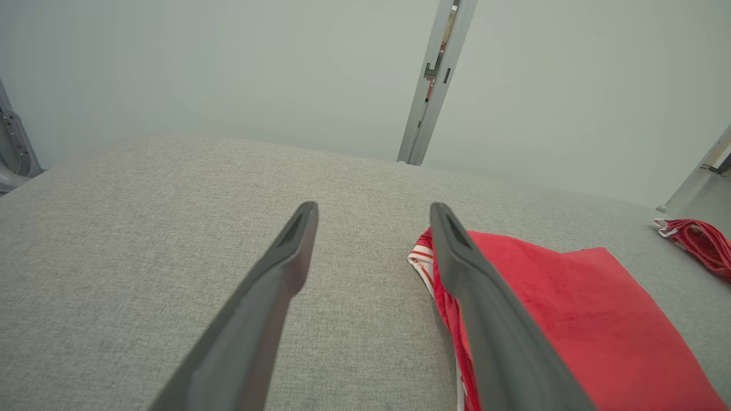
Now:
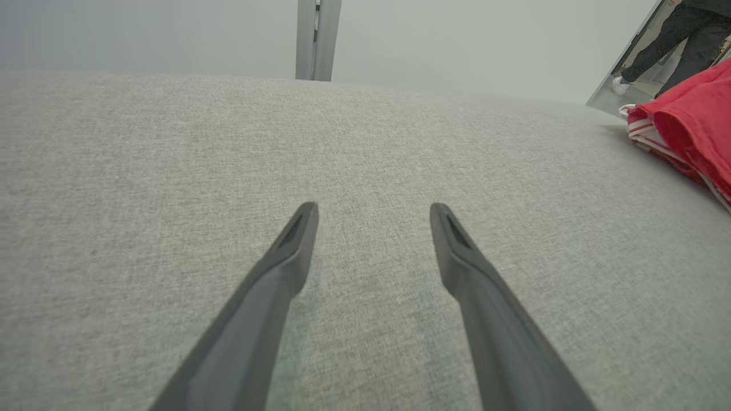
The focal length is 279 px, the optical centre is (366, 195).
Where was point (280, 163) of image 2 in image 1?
[409, 214]
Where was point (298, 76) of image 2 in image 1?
[398, 160]
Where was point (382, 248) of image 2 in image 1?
hidden
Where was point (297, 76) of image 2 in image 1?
[397, 160]
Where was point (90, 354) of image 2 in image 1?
[350, 268]
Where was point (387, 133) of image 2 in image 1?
[466, 207]
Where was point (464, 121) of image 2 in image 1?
[519, 206]
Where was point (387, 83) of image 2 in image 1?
[466, 166]
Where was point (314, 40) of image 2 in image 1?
[415, 132]
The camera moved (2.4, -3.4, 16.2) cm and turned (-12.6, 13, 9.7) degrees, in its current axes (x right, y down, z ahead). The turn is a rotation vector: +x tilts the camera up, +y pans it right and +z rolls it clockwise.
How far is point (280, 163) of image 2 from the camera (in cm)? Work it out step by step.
Match in image 1: (409, 214)
Lens distortion: small
Corrected for the turn = (409, 214) rotated by (12.6, -13, -9.7) degrees = (343, 150)
Disparity in x = 343 − 280 = 63 px
Pixels from centre = 343 − 366 = -23 px
Depth = (focal length × move right − pixels from centre × move ahead) ÷ disparity = (279 × 2.4 − (-23) × 16.2) ÷ 63 = (669.6 − (-372.6)) ÷ 63 = 1042.2 ÷ 63 = 16.5 cm
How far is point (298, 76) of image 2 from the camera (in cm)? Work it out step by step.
Match in image 1: (398, 160)
Lens distortion: small
Corrected for the turn = (398, 160) rotated by (12.6, -13, -9.7) degrees = (322, 95)
Disparity in x = 322 − 298 = 24 px
Pixels from centre = 322 − 366 = -44 px
Depth = (focal length × move right − pixels from centre × move ahead) ÷ disparity = (279 × 2.4 − (-44) × 16.2) ÷ 24 = (669.6 − (-712.8)) ÷ 24 = 1382.4 ÷ 24 = 57.6 cm
